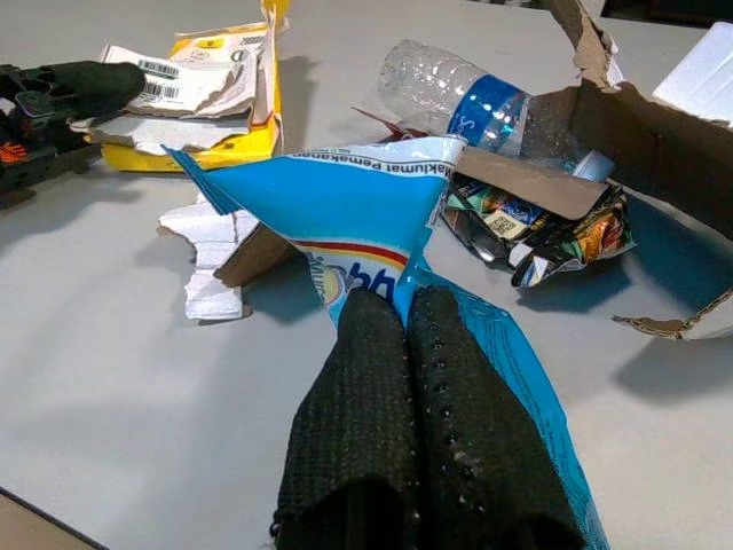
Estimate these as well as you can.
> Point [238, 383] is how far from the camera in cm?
Approx. 19.0 cm
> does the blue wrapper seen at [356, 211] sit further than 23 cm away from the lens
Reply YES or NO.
NO
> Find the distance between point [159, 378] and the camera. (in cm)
Approx. 19.2 cm
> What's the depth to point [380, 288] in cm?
Approx. 10.4 cm
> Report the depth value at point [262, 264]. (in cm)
Approx. 20.6 cm
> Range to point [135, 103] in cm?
Approx. 28.2 cm
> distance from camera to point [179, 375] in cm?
Approx. 19.3 cm
